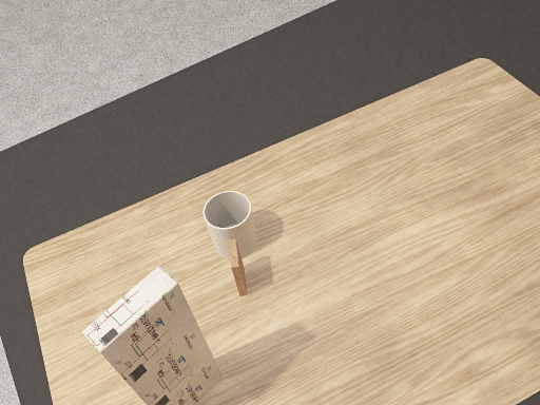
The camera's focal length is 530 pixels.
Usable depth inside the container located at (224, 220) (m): 0.05
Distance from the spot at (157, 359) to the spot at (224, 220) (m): 0.20
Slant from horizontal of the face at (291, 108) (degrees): 0
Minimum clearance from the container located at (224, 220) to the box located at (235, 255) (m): 0.01
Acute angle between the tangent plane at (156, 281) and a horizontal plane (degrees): 0
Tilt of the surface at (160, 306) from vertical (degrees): 1
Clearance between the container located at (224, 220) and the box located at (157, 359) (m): 0.10
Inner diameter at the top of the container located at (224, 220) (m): 0.04
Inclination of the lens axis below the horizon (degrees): 51
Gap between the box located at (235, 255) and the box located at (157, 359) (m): 0.07
